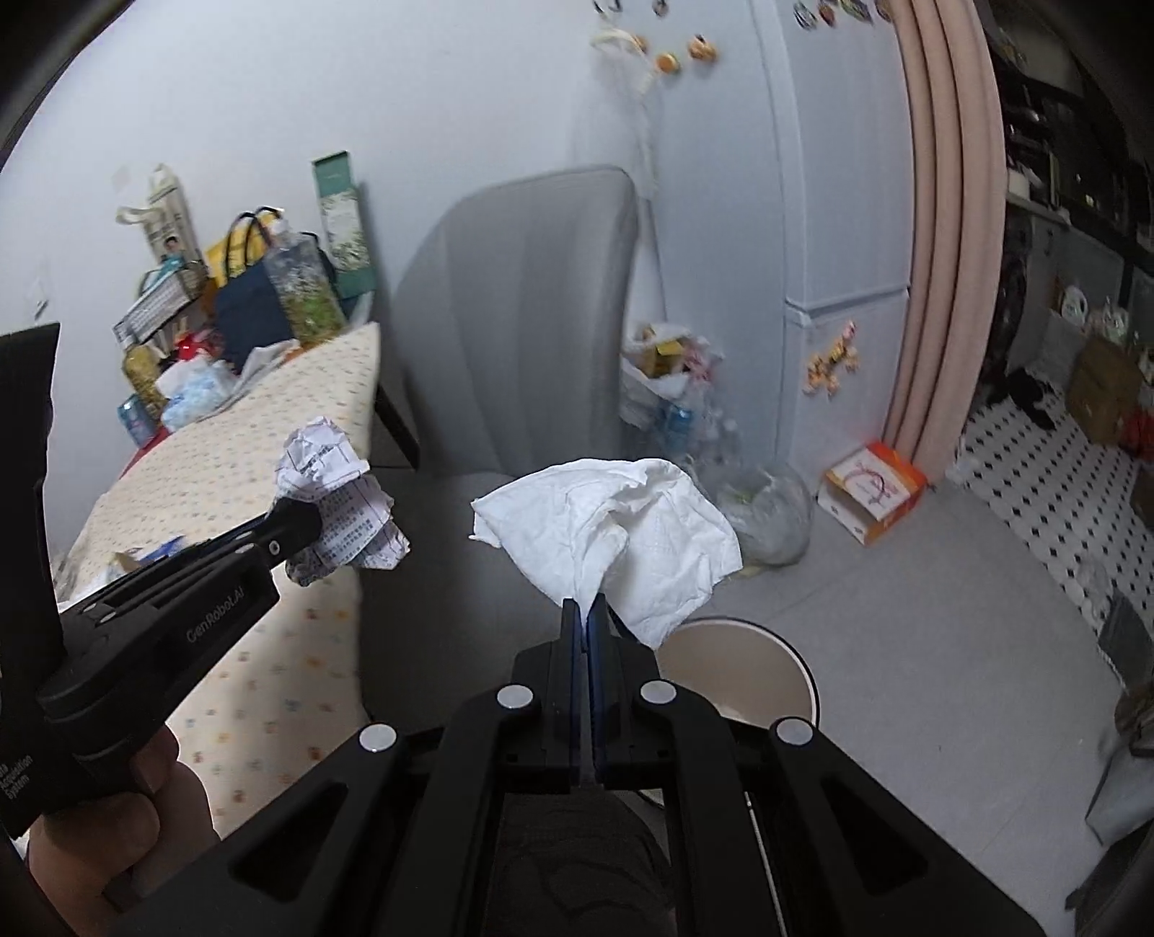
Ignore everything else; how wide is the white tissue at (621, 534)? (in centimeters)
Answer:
7.7
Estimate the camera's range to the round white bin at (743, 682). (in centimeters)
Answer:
56.9
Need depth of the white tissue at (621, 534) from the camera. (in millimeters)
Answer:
138
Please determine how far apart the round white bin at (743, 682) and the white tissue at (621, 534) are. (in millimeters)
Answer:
553
